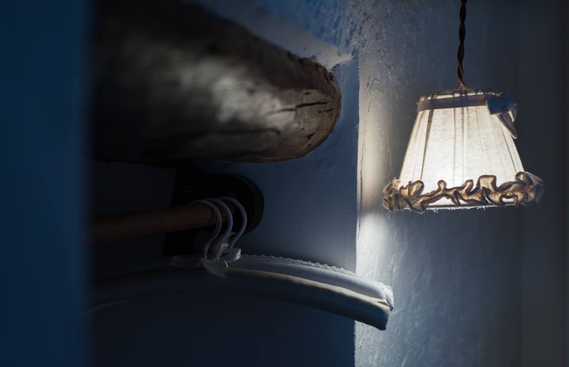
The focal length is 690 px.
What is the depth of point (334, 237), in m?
0.997
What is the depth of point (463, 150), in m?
1.032
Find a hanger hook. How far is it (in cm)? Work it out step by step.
Location: (242, 222)
Endpoints: (232, 247), (234, 199)
Apparent size = sqrt((234 - 232)^2 + (247 - 199)^2) = 48 px
Physical size: about 6.3 cm
Depth = focal length * physical size / apparent size = 690 * 6.3 / 48 = 90.6 cm
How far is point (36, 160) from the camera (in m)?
0.454
